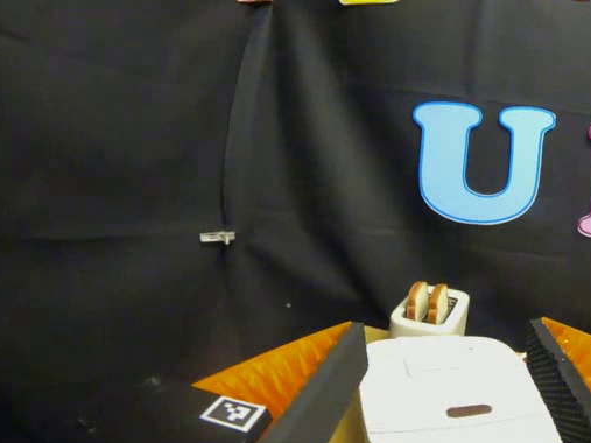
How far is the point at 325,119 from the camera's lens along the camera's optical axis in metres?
0.918

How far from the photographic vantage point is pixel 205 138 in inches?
38.17

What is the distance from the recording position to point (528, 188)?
710 millimetres

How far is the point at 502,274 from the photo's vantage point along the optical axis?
0.775 meters

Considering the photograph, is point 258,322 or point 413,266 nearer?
point 413,266

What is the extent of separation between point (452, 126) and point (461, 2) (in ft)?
1.225

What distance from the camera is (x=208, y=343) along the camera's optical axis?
105.9 cm

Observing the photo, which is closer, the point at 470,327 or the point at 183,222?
the point at 470,327

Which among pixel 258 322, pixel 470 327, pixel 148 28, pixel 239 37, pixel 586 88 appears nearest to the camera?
pixel 586 88

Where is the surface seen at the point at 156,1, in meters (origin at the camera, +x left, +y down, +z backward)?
(0.400, -0.544, -0.723)

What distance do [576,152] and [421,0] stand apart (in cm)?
59.1

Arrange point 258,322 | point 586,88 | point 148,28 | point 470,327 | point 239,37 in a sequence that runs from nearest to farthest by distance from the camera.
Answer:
point 586,88 → point 148,28 → point 470,327 → point 239,37 → point 258,322

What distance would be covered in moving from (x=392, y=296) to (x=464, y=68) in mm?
680

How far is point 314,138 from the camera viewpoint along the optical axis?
0.939 metres

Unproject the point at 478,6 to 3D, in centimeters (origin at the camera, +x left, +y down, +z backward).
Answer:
(-40.8, -59.7, -68.2)

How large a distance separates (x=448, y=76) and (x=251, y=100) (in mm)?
542

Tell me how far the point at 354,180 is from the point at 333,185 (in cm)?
5.8

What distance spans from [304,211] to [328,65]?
0.440 meters

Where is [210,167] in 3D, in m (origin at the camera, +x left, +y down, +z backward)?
(0.240, -0.154, -1.004)

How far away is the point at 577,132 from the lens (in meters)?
0.622

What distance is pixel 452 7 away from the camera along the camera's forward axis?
2.350 feet

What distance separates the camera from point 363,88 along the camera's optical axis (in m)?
0.867

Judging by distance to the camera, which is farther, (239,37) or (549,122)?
(239,37)
